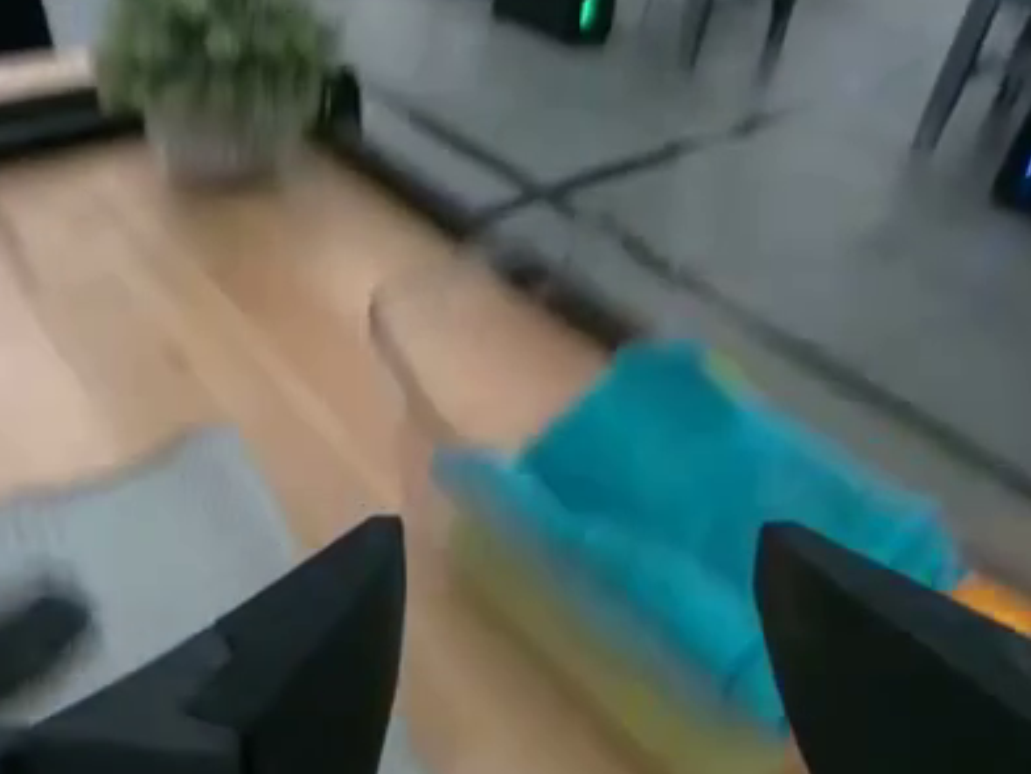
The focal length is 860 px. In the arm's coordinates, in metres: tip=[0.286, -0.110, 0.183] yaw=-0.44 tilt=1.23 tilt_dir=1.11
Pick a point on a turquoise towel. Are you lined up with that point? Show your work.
Turquoise towel: pixel (727, 526)
Going straight down, the gripper lands: below the image
Offset right in the image ≈ 0.080 m
Offset up in the image ≈ 0.142 m
Image right, in the arm's axes = (cos(yaw), sin(yaw)) = (cos(-0.44), sin(-0.44)) = (0.905, -0.426)
Image up, in the arm's axes = (-sin(yaw), cos(yaw)) = (0.426, 0.905)
Move = offset right × image right + offset up × image up = 0.080 × (0.905, -0.426) + 0.142 × (0.426, 0.905) = (0.133, 0.094) m
New position = tip + move = (0.286, -0.110) + (0.133, 0.094) = (0.419, -0.016) m
Length of the move = √(0.133² + 0.094²) = 0.163 m
Lined up (within 0.02 m)? 0.163 ≥ 0.02, so no
